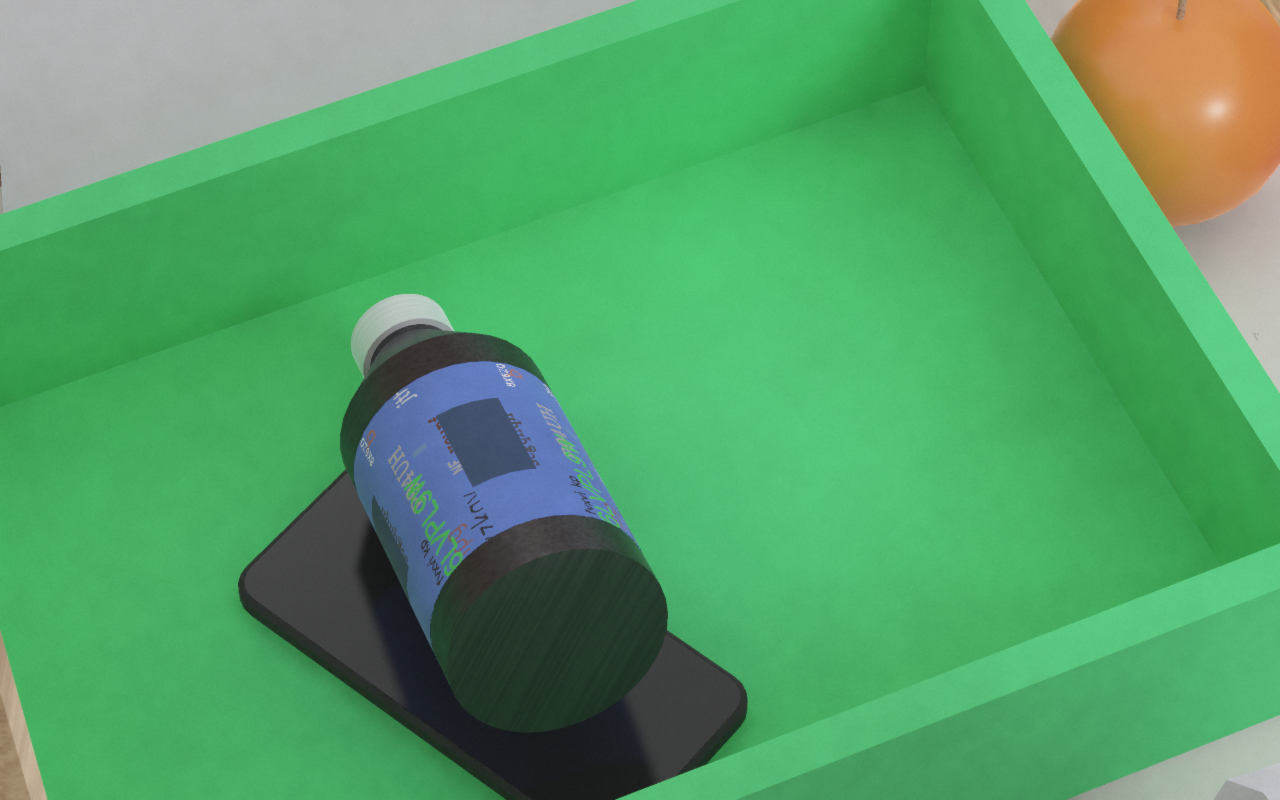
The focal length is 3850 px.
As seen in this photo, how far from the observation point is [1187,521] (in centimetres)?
113.1

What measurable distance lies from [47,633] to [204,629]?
45 millimetres

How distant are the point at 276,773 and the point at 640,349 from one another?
179mm

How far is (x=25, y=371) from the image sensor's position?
1.150m

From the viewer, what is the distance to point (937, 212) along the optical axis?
119.7 centimetres

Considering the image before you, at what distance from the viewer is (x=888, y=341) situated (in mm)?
1169

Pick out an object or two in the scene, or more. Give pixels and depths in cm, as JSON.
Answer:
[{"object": "bottle", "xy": [496, 522], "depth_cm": 102.5}]

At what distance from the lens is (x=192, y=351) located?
116.9 centimetres

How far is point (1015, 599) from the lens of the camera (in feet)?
3.661

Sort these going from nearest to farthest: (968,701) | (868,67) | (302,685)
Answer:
(968,701), (302,685), (868,67)

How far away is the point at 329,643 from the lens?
1100mm

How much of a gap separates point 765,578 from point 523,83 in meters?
0.163

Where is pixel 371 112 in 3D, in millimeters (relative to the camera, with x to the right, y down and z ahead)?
(-79, -84, 1129)

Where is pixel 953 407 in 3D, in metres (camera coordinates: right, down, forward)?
(0.094, 0.002, 1.155)

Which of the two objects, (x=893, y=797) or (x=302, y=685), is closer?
(x=893, y=797)

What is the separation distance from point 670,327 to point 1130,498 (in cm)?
14.9

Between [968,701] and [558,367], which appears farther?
[558,367]

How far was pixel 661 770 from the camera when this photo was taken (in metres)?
1.075
